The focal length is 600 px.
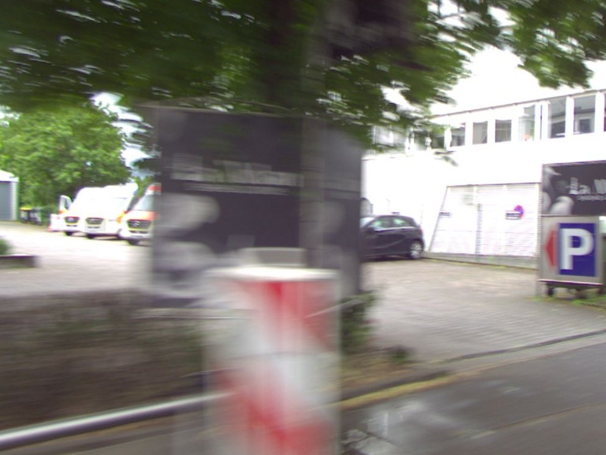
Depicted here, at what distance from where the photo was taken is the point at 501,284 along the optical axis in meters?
12.9

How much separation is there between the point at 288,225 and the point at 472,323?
15.5 ft

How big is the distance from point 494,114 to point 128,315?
87.6 ft

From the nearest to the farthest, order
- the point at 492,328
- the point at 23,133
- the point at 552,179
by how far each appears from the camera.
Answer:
the point at 23,133 < the point at 492,328 < the point at 552,179

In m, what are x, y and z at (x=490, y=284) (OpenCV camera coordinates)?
(4.12, 1.21, 12.98)

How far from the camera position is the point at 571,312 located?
9.47 m

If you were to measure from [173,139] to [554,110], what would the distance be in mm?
25471

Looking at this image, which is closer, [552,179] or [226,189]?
[226,189]

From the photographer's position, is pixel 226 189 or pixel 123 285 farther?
pixel 226 189

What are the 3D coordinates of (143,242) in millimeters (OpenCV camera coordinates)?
(-1182, 108, 4635)

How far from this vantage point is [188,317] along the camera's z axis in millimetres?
5121

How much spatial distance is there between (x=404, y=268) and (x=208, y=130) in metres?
12.0

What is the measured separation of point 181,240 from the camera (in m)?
4.73

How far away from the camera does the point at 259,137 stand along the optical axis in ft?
15.4

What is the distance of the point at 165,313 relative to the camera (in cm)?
447

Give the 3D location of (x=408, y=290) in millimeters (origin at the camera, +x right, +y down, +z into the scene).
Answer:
(2110, 1205, 11909)

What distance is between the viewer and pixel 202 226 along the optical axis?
4690mm

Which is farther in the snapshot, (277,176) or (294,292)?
(294,292)

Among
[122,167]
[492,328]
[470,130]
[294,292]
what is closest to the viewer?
[122,167]

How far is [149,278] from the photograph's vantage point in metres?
4.67

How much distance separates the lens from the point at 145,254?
468cm

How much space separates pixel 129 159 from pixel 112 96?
3.80 m

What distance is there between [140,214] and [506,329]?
547 centimetres
